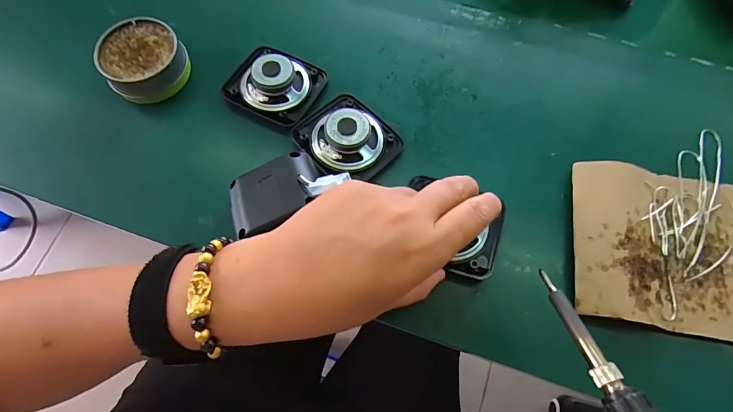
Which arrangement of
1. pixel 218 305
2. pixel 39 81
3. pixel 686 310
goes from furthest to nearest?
pixel 39 81
pixel 686 310
pixel 218 305

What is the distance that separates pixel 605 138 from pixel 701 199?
0.077 metres

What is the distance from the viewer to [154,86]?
1.033ft

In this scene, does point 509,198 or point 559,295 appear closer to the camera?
point 559,295

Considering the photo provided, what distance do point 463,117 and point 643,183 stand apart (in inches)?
5.49

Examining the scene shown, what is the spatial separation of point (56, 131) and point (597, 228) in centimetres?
62.6

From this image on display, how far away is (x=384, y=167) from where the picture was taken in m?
0.301

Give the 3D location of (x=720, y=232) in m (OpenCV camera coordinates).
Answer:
(0.251, 0.019, 0.281)

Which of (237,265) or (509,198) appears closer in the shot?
(237,265)

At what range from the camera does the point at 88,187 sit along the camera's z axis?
58.7 centimetres

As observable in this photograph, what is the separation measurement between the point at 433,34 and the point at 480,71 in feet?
0.185

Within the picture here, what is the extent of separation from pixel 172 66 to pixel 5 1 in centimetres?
26.2

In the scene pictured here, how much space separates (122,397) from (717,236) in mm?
583

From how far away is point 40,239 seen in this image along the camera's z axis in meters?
1.011

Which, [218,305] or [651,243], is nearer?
[218,305]

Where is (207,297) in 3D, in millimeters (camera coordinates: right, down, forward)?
(-76, 44, 185)

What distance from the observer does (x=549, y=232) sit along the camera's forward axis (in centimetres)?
28.3

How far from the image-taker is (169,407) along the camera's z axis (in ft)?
1.525

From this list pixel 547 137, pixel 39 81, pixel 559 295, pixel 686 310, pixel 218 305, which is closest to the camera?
pixel 218 305

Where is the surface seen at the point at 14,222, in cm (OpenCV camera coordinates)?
(-95.0, 4.5, 103.4)

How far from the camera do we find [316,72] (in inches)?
13.00

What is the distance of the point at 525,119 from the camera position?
1.061 ft

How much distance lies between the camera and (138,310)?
0.195 meters
